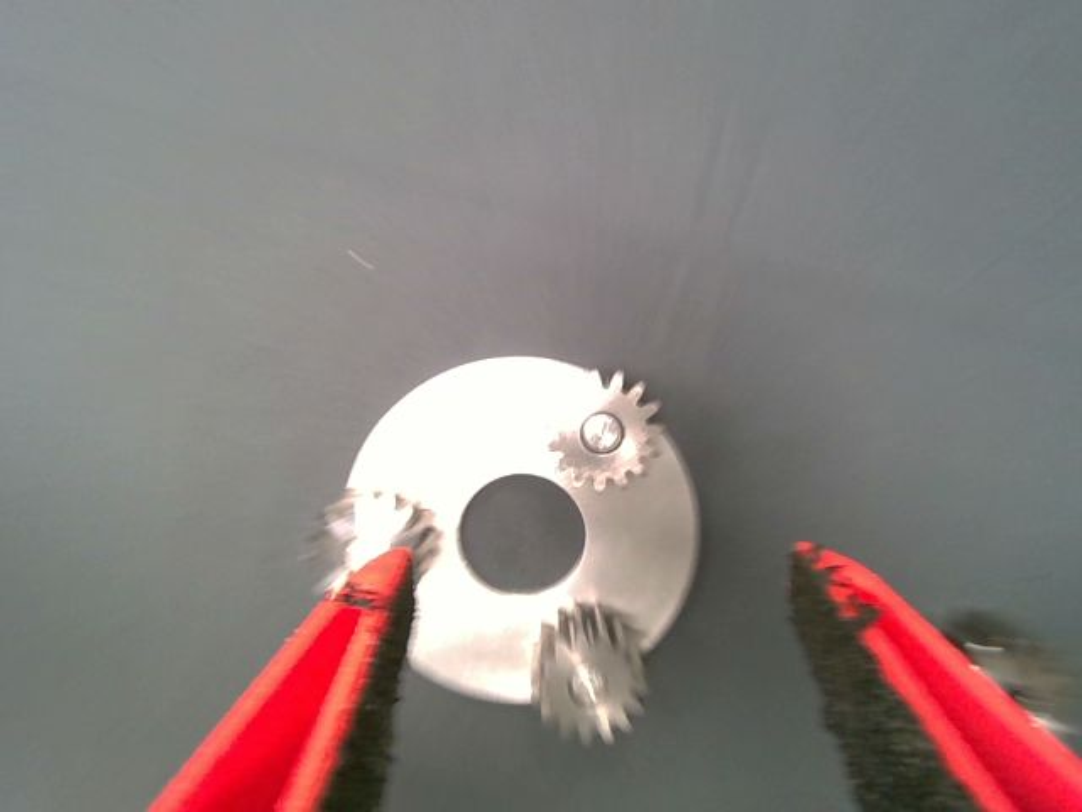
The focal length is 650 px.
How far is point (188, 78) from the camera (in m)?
0.239
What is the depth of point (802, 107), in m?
0.247
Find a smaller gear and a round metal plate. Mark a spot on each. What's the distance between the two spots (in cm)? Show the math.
Smaller gear: pixel (587, 669), depth ≈ 23.2 cm
Round metal plate: pixel (479, 423), depth ≈ 24.4 cm
Difference in the image plane ≈ 9.6 cm
Depth difference = 24.4 − 23.2 = 1.2 cm
Straight-line distance = √(difference in the image plane² + depth difference²) = √(9.6² + 1.2²) = 9.7 cm
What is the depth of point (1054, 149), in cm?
25.3
